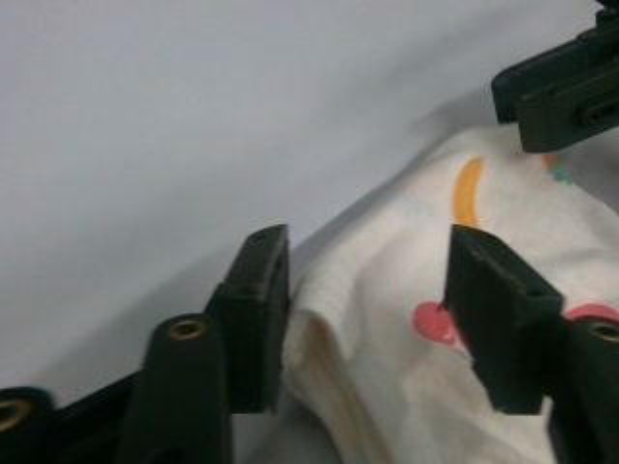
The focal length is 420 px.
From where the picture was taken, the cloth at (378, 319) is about 10.0 cm away.
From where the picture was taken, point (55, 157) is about 15.0 cm away.
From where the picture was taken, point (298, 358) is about 9.5 cm away.
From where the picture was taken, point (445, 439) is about 8.4 cm away.
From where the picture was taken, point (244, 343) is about 7.3 cm away.
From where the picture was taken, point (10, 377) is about 11.0 cm away.
